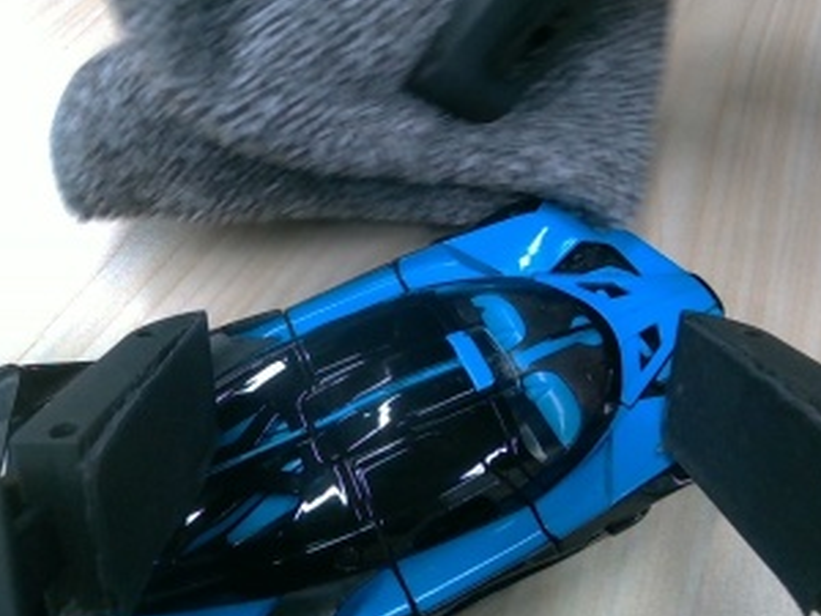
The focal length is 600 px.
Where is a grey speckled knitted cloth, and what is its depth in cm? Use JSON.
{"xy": [239, 116], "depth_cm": 11.6}
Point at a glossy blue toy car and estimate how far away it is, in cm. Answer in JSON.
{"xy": [441, 401], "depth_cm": 9.3}
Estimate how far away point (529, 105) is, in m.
0.134
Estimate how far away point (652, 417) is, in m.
0.098
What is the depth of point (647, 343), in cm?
10.4
